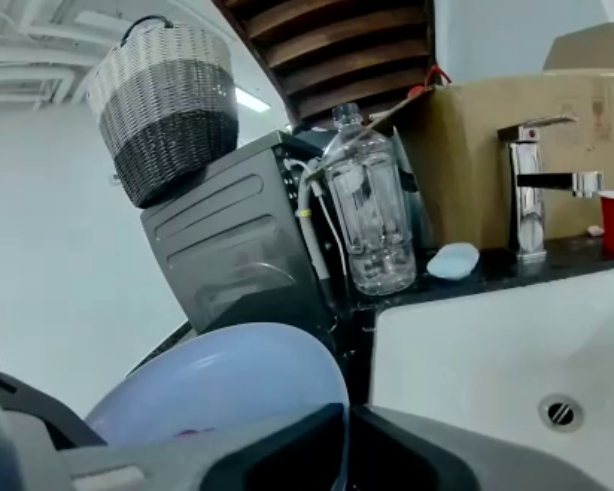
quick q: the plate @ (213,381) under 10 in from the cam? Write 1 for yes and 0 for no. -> 1
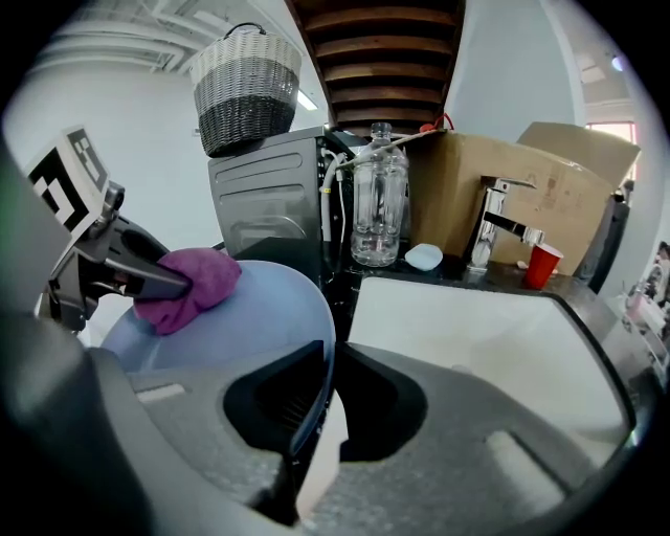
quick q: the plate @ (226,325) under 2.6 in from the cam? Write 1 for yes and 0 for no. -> 0
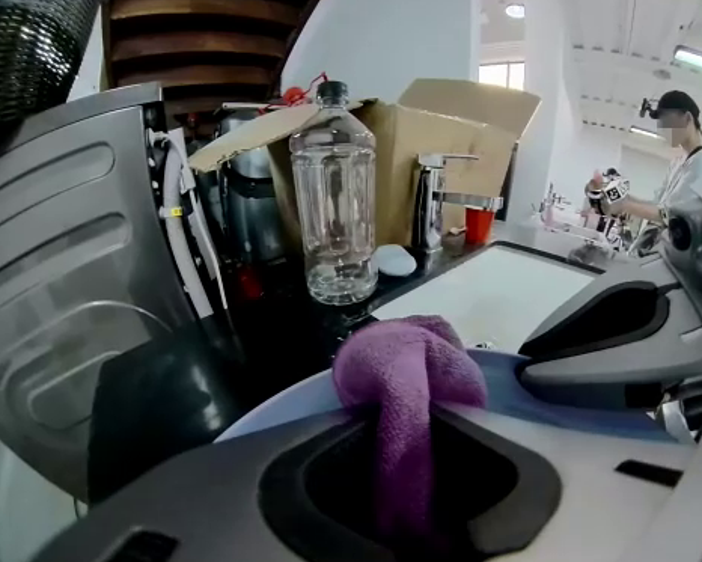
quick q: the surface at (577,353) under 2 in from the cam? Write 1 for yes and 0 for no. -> 0
